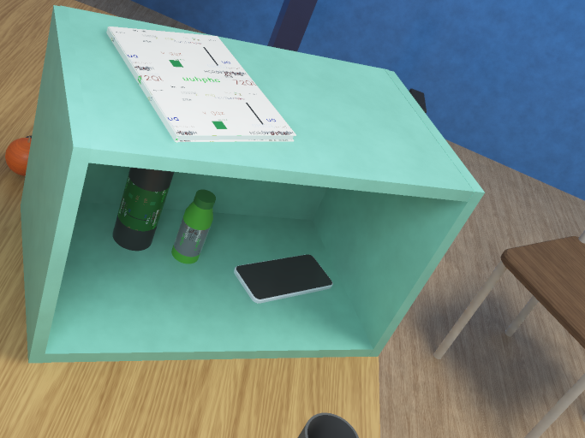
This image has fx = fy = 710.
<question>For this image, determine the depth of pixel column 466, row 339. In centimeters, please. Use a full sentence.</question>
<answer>The camera depth at pixel column 466, row 339 is 245.2 cm.</answer>
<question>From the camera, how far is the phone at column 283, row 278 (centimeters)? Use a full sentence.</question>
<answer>From where the picture was taken, the phone at column 283, row 278 is about 111.8 cm away.</answer>
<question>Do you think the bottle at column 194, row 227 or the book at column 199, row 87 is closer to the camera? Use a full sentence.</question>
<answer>Depth-wise, of the bottle at column 194, row 227 and the book at column 199, row 87, the nearer is the book.</answer>
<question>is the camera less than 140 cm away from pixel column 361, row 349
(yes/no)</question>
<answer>yes</answer>
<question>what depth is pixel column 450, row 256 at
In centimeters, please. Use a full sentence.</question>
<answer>In this image, the depth of pixel column 450, row 256 is roughly 281.6 cm.</answer>
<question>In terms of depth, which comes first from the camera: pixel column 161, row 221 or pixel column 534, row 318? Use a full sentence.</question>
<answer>For pixel column 161, row 221 versus pixel column 534, row 318, closer to the camera is pixel column 161, row 221.</answer>
